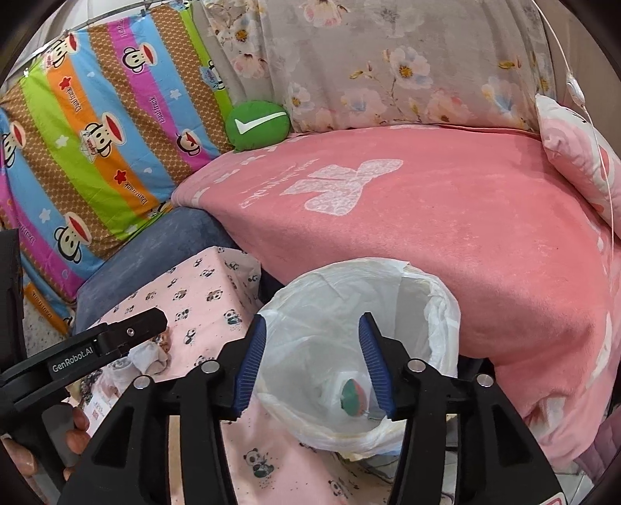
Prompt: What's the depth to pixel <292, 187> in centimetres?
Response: 57.7

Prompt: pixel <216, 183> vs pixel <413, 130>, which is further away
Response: pixel <216, 183>

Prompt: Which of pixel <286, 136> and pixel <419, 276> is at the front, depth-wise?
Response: pixel <419, 276>

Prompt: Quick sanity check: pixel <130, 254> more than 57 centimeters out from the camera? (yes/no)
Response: Yes.

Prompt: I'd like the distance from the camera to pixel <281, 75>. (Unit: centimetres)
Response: 92.0

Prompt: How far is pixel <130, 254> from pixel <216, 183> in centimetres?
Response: 47.8

